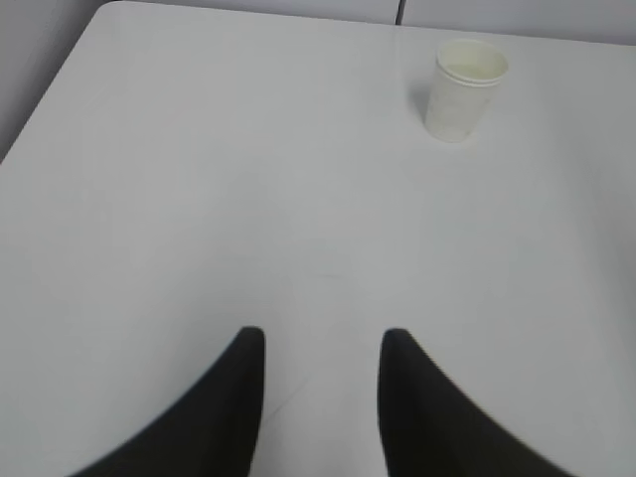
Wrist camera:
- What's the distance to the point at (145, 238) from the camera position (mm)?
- 419 mm.
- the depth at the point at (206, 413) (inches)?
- 3.3 in.
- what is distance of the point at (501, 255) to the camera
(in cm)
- 43.4 cm.
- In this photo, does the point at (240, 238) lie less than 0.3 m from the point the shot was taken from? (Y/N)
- N.
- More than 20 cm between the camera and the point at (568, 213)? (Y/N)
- Y.
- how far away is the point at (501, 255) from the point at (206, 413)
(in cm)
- 39.4 cm.
